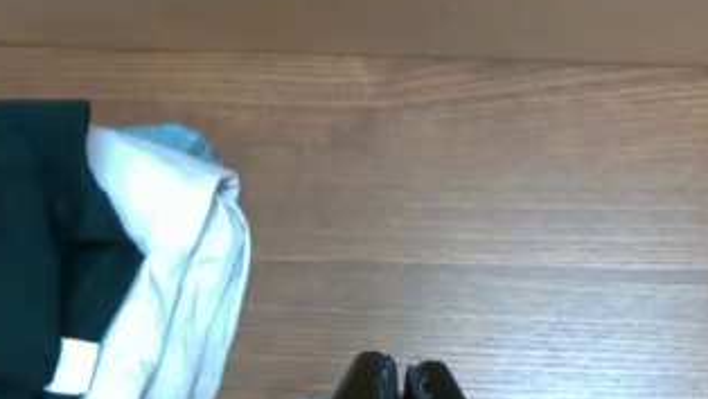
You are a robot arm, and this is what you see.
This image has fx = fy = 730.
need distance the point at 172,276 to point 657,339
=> 31.6 centimeters.
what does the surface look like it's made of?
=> wood or wood-look laminate
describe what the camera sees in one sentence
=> A bunched-up pile of dark, white and blue fabric lies at the left on a brown wood-grain surface, with two dark gripper tips at the bottom edge.
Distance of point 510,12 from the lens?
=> 48.8 centimeters.
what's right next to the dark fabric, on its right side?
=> a white piece of fabric
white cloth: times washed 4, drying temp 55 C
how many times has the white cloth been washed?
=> The white cloth has been washed 4 times.
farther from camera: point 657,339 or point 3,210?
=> Point 657,339.
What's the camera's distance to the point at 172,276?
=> 46.0 centimeters.
